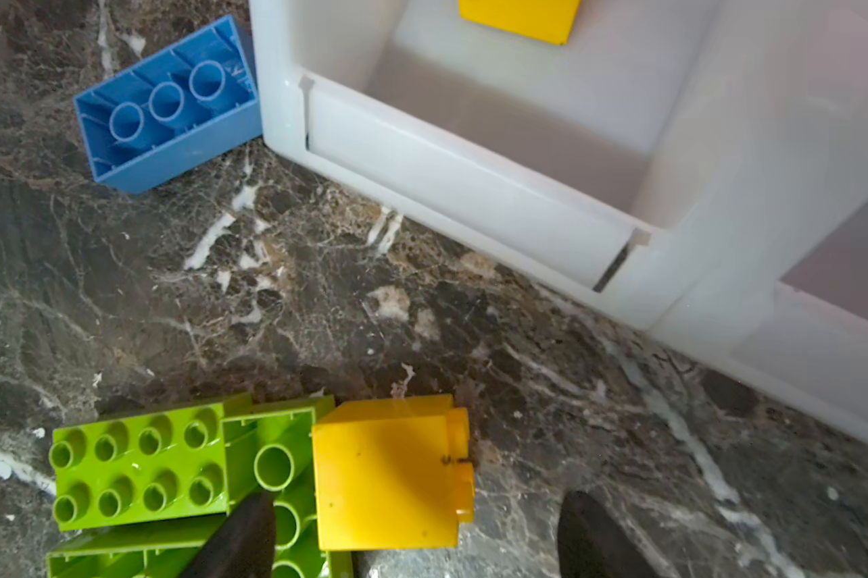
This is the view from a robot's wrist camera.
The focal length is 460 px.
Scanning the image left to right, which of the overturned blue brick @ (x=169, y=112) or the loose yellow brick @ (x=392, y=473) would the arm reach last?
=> the loose yellow brick
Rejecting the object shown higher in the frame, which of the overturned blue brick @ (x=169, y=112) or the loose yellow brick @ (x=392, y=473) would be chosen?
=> the loose yellow brick
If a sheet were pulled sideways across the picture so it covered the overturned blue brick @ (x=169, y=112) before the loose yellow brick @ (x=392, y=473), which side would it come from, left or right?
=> left
